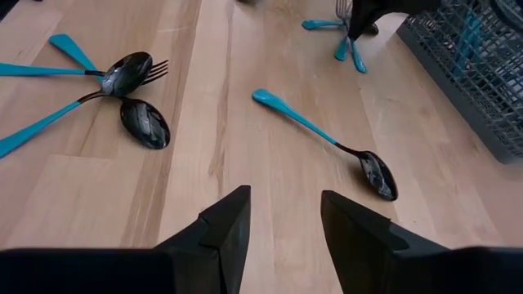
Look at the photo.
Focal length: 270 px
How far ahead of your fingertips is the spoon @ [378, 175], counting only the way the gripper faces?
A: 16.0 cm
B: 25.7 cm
A
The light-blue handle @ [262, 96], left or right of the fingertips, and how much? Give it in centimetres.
left 1.1 cm
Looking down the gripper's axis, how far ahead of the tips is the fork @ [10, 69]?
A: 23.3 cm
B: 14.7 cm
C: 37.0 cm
B
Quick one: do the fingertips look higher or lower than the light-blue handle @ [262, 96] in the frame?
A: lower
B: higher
A
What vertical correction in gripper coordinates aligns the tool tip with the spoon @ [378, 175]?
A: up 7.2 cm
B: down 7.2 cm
B
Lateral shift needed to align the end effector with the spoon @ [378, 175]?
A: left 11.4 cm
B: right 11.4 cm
B
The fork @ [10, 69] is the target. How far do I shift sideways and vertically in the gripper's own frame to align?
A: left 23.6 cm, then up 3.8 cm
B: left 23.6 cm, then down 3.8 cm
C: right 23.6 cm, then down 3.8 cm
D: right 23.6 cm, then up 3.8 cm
A
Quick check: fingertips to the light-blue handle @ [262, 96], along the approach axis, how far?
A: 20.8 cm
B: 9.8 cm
A
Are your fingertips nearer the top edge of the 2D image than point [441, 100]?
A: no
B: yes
A
